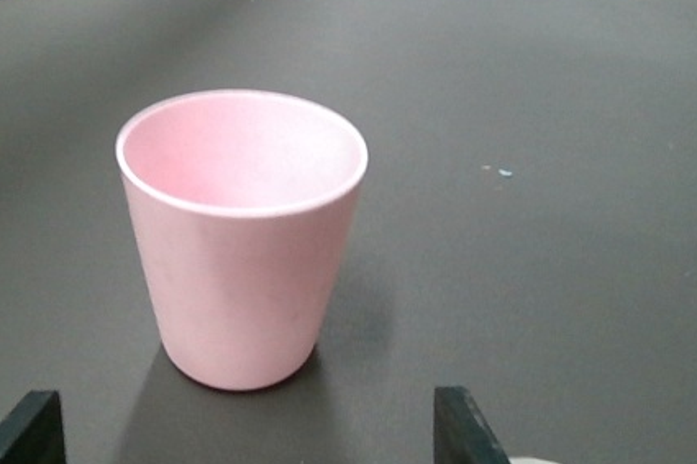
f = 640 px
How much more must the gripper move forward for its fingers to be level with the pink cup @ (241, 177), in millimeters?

71 mm in the pointing direction.

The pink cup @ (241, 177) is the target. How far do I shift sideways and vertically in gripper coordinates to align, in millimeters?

Go 8 mm to the left and 61 mm up.

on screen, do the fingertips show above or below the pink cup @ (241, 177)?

In the camera image, the fingertips are below the pink cup @ (241, 177).

